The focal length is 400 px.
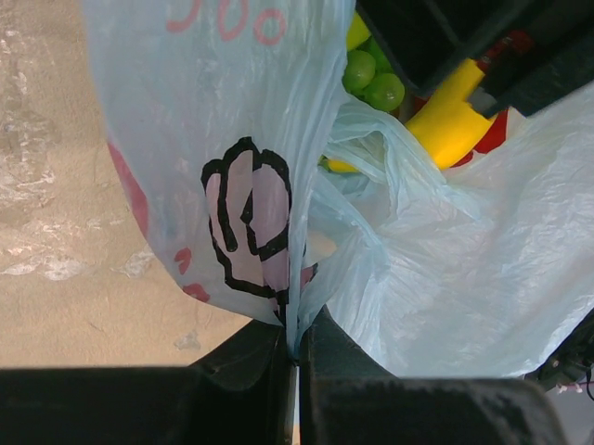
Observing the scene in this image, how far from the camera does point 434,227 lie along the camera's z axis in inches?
8.34

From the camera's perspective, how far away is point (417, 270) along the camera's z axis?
0.22m

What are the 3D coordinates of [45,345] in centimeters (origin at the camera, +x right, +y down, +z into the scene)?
(-14.2, 7.0, 23.2)

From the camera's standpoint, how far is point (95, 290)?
9.09 inches

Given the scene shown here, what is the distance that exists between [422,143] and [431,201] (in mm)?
32

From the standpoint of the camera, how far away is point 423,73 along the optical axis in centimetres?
11.5

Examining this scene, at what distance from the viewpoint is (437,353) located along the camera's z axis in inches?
8.54

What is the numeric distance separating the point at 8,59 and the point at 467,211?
0.22 metres

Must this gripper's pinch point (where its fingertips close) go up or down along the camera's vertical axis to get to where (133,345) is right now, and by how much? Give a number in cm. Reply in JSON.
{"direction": "down", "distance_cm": 5.2}

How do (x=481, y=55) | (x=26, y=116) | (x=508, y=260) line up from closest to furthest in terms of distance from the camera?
(x=481, y=55) < (x=26, y=116) < (x=508, y=260)

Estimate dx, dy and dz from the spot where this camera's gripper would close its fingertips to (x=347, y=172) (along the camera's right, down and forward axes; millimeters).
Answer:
(25, -52, 65)

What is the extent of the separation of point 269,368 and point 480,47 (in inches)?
3.58

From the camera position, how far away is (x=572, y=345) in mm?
498

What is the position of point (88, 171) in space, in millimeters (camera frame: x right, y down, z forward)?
(-103, -26, 204)

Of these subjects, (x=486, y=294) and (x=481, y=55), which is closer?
(x=481, y=55)

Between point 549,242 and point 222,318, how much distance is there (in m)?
0.20

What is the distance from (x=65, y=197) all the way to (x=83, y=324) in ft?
0.26

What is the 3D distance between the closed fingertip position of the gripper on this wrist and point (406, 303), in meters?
0.09

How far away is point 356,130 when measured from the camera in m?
0.19

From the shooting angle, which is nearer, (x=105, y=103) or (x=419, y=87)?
(x=419, y=87)

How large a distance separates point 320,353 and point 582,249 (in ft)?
0.60

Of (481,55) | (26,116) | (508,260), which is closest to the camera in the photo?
(481,55)

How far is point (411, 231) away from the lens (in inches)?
8.37

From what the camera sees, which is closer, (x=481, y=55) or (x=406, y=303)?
(x=481, y=55)

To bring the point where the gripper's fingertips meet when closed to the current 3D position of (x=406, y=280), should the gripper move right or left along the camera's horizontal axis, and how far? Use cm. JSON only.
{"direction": "right", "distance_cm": 5.9}

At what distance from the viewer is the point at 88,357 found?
246 millimetres

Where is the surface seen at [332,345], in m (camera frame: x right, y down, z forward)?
(0.008, 0.027, 0.087)
